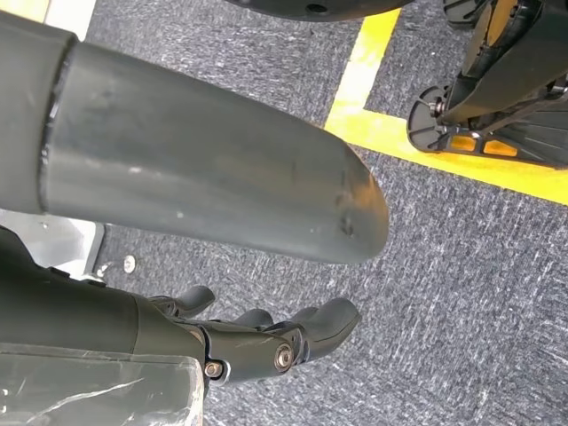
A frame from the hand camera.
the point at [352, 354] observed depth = 29.2 inches.
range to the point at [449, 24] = 27.3 inches.
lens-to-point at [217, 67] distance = 40.5 inches.
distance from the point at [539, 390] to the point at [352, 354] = 11.4 inches.
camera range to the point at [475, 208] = 25.4 inches.
